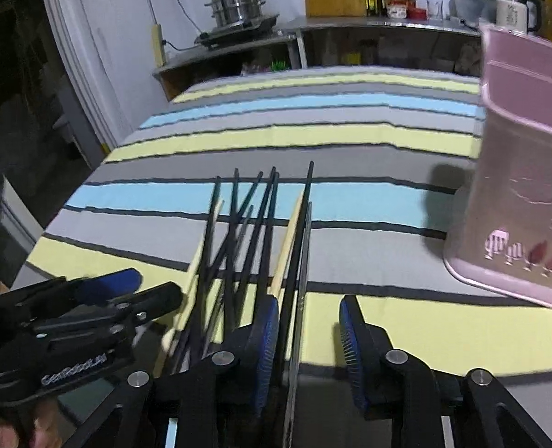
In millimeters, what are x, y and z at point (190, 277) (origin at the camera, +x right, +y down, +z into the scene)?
(-63, 39, 200)

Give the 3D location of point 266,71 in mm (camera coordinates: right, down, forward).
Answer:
(-58, -670, 1120)

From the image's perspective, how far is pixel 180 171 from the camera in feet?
1.026

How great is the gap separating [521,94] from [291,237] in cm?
17.5

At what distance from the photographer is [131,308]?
13.6cm

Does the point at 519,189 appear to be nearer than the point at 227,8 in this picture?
Yes

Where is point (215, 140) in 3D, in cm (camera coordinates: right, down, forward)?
(-7.8, -10.6, 34.5)

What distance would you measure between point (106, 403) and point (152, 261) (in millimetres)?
177

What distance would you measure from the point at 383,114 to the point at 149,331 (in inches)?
12.86

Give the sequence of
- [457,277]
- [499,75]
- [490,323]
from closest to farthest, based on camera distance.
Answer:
1. [499,75]
2. [490,323]
3. [457,277]

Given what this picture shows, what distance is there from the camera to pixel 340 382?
126 millimetres

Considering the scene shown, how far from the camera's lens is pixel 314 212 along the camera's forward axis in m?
0.215

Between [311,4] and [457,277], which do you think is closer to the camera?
[457,277]

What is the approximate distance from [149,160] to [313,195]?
0.252 m

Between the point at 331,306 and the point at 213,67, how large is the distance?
1479 mm

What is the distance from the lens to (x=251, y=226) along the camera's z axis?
0.726ft

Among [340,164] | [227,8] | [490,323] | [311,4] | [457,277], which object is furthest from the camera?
[311,4]

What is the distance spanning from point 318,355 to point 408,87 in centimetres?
39.4

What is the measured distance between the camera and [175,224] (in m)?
0.248

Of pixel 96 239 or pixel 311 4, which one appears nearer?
pixel 96 239

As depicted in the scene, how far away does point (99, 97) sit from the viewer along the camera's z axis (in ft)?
3.283

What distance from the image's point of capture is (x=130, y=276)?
19.9cm

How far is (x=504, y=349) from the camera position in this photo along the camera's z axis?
10.7 cm
